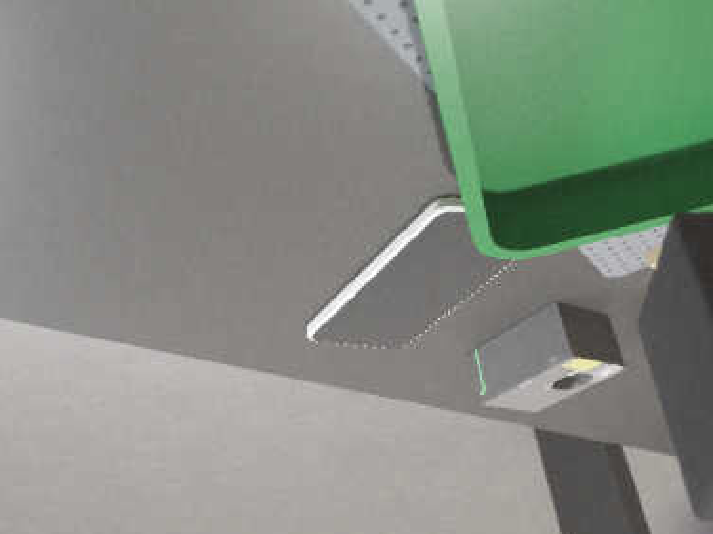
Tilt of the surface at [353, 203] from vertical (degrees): 90
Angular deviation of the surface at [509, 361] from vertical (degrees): 0
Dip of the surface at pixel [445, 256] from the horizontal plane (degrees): 0
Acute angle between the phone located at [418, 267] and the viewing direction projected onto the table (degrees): 34
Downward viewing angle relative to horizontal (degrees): 29
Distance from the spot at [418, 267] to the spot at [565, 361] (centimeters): 13.7
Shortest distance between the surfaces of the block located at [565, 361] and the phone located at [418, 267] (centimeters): 6.8
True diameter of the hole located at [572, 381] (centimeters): 2.9
